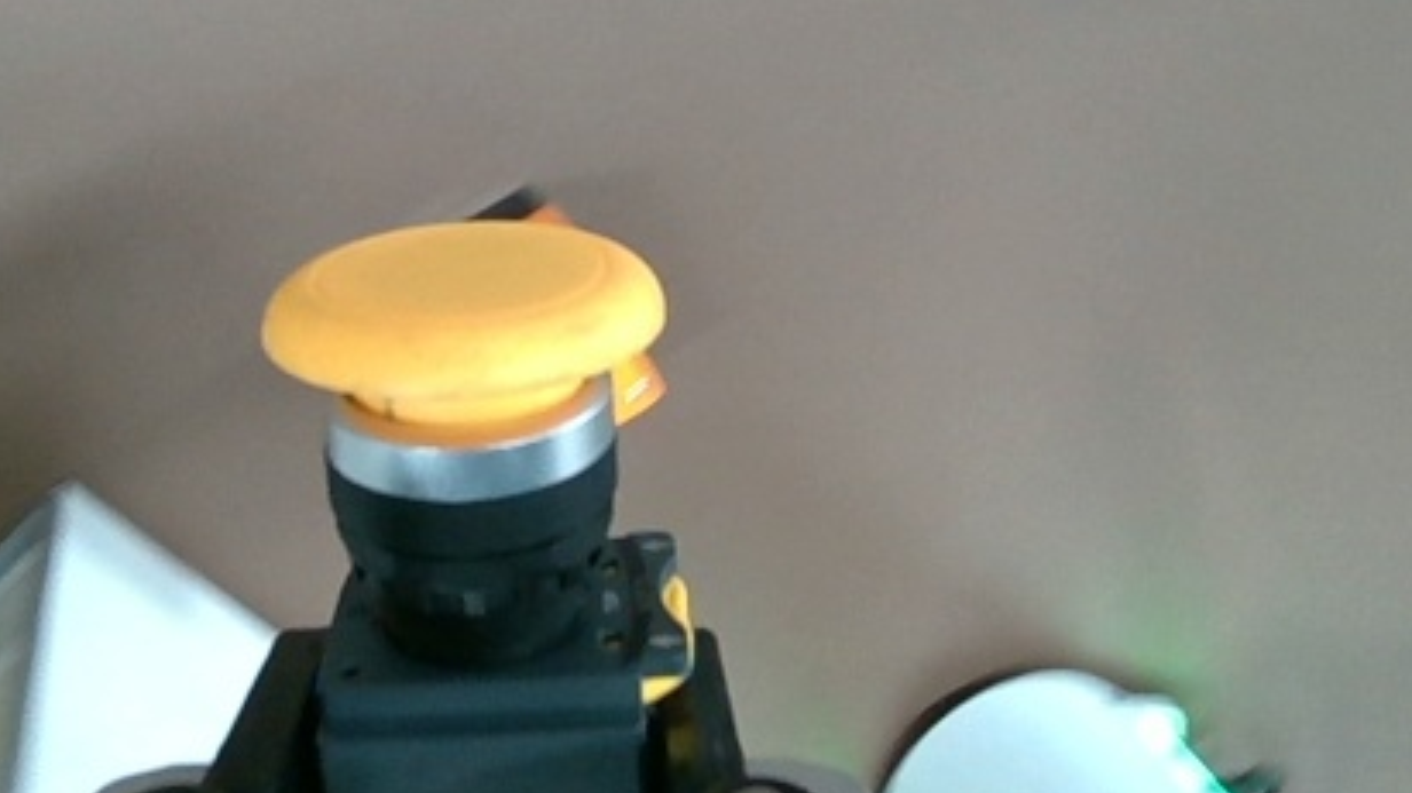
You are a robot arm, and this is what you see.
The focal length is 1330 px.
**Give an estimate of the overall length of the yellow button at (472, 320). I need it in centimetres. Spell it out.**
Four centimetres

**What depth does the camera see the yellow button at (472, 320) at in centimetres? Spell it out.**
Thirteen centimetres

